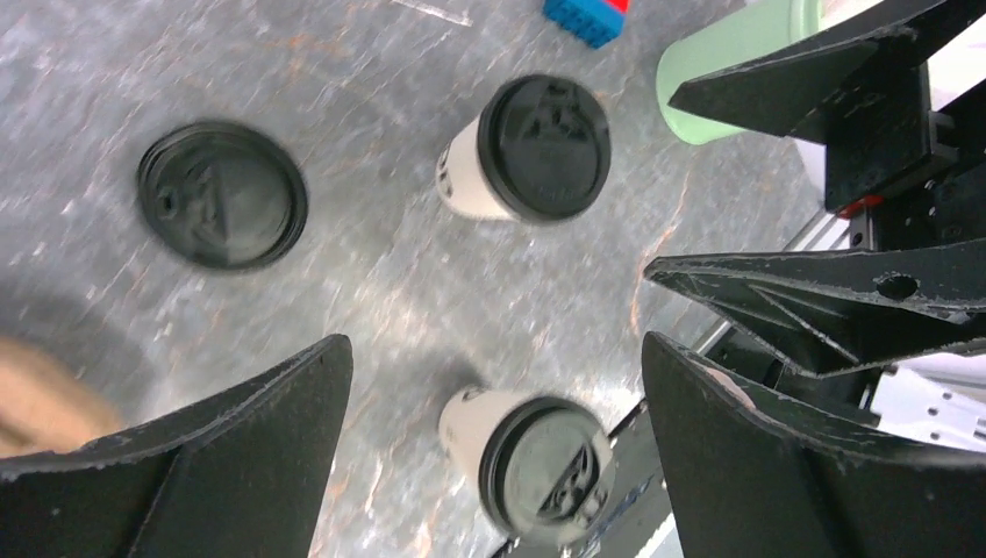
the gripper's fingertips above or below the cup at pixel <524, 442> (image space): above
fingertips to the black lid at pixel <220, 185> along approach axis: 16.1 centimetres
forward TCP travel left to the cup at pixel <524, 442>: 3.1 centimetres
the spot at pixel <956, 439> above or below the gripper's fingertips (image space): below
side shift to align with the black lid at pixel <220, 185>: 17.0 centimetres to the left
